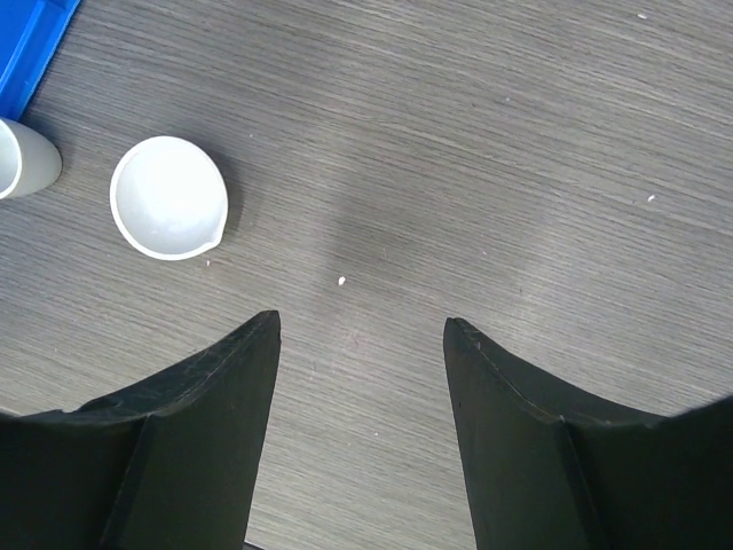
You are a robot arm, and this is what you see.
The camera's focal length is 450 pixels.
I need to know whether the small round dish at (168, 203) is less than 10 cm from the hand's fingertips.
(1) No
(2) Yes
(1) No
